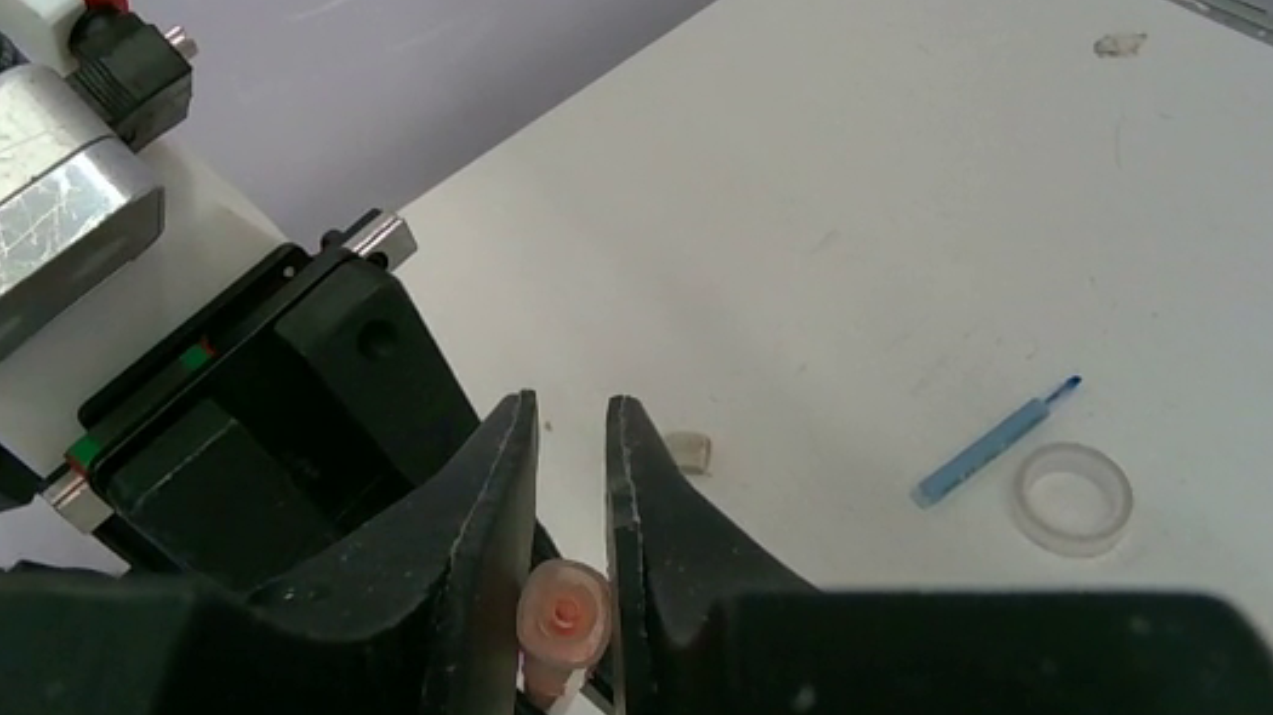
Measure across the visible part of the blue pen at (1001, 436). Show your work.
Actual span ≈ 10.7 cm
Edges: (917, 500), (1080, 378)
Span in pixels = √((1080 - 917)² + (500 - 378)²) = 204 px
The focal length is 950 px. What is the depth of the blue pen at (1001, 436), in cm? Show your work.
Distance = focal length · actual span / span in pixels = 950 · 10.7 / 204 = 49.8 cm
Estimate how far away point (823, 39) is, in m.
0.697
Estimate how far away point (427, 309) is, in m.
0.658
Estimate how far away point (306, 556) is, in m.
0.169
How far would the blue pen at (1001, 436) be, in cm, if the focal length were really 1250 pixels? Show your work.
Distance = focal length · actual span / span in pixels = 1250 · 10.7 / 204 = 65.6 cm
